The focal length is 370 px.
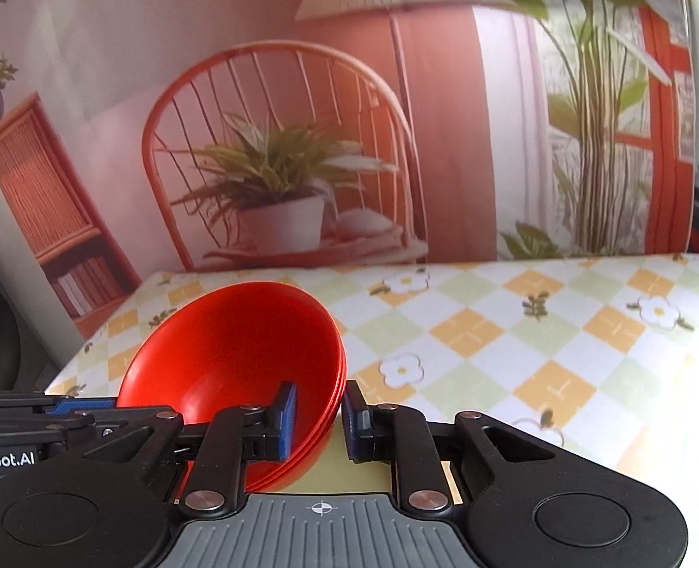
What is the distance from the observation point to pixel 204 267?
65.4cm

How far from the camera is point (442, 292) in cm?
42.2

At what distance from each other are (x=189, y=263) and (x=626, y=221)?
76.9 centimetres

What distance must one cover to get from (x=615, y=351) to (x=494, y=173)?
31.6cm

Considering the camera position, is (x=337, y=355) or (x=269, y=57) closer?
(x=337, y=355)

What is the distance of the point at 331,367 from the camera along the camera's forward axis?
144 millimetres

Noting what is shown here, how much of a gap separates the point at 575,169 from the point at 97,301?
916 mm

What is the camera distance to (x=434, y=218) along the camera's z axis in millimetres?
568

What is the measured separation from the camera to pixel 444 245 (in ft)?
1.937

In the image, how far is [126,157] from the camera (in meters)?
0.502

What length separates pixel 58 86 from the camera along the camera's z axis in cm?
40.7

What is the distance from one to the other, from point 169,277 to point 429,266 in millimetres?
431

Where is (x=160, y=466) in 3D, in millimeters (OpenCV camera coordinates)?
(-38, 38, 64)

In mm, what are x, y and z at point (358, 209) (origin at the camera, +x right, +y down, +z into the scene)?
(14, -113, 573)

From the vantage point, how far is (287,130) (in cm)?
49.4

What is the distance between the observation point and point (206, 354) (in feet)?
0.609

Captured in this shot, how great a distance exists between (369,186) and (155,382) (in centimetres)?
44.5

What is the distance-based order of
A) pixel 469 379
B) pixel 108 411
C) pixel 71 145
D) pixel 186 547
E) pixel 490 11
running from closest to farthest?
pixel 186 547 < pixel 108 411 < pixel 469 379 < pixel 490 11 < pixel 71 145

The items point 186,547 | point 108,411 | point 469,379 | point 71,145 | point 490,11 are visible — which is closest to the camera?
point 186,547

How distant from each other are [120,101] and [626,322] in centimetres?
70.6

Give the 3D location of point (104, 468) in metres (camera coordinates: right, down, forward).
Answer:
(-0.045, 0.034, 0.053)

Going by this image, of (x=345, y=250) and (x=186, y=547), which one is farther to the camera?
(x=345, y=250)

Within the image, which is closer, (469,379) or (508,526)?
(508,526)
